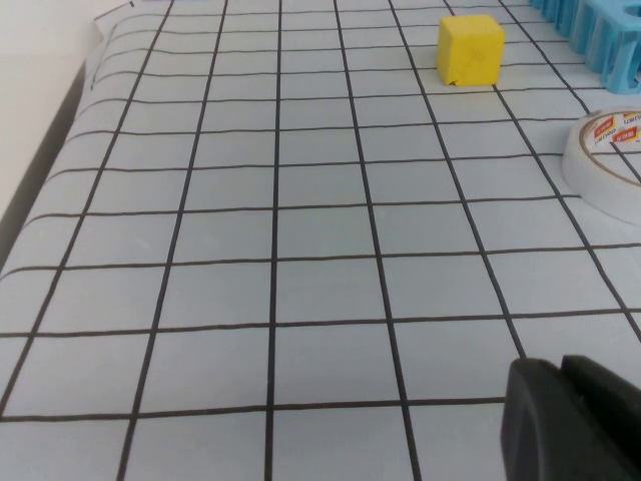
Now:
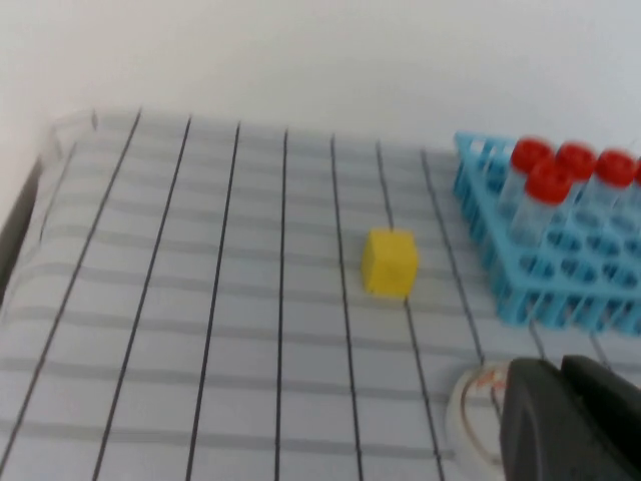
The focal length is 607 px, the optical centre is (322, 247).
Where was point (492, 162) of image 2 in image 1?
out of view
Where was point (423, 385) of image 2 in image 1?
[529, 146]
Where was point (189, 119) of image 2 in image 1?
out of view
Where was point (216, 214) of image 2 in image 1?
[270, 48]
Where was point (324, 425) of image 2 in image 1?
[420, 189]
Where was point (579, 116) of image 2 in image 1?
out of view
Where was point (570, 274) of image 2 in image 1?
out of view
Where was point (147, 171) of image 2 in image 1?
[192, 27]
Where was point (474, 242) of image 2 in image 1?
[562, 35]
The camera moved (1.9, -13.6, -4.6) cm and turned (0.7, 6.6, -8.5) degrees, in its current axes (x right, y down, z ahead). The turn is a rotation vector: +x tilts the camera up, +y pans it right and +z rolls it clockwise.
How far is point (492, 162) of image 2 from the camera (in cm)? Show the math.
Match in image 1: out of view, so can't triangulate
Depth: about 55.7 cm
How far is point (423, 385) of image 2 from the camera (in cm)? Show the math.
Match in image 1: (529, 146)
Lens distortion: small
Without the rotation = (529, 146) rotated by (-0.7, -6.6, 8.5) degrees = (465, 182)
Disparity in y = 182 - 385 = -203 px
Pixels from centre = 182 - 247 = -65 px
Depth = (focal length * move down - pixels from centre * move ahead) / disparity = (607 * (-13.6) - (-65) * (-4.6)) / (-203) = (-8255.2 - 299) / (-203) = -8554.2 / (-203) = 42.1 cm
